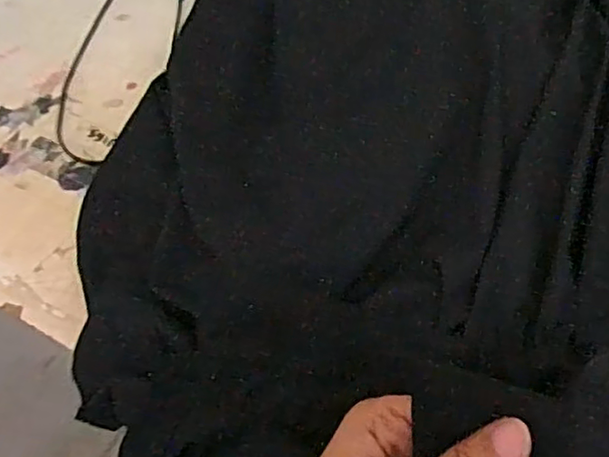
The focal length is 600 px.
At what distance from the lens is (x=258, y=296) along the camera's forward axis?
39.1cm

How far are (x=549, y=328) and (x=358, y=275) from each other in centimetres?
12.4

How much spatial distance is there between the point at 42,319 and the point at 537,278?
34.3 centimetres

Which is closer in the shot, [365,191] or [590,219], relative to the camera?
[590,219]

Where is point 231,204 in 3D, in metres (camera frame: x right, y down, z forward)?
(-0.043, -0.016, 0.412)

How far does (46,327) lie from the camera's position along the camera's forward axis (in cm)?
46.0

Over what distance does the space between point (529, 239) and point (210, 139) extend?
0.233m

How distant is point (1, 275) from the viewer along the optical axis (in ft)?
1.589

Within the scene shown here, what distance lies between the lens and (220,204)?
0.413m

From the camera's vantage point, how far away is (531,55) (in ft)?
1.385

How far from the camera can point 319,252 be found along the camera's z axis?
0.399 meters

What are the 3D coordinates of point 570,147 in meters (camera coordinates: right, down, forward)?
(0.183, -0.056, 0.382)

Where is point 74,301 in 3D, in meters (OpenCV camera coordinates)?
(-0.159, 0.053, 0.473)

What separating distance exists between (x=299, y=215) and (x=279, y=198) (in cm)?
1.8

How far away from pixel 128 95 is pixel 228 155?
0.181 metres

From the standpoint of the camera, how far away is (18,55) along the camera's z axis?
602mm

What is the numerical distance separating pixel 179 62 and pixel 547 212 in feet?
1.033

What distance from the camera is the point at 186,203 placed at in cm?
42.3

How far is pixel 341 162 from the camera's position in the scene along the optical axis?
413 millimetres
